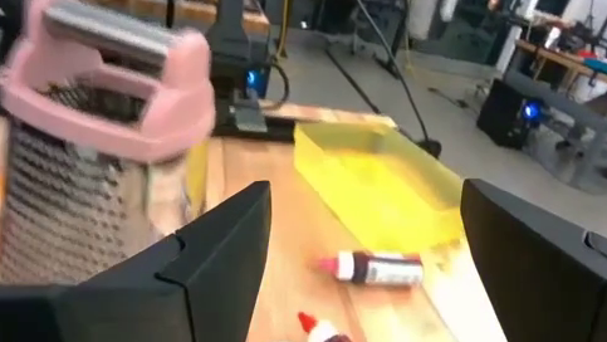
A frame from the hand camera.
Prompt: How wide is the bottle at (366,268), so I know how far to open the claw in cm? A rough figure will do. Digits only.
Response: 3

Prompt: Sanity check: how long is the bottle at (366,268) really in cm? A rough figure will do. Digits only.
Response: 12

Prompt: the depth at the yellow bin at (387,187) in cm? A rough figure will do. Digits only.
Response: 67

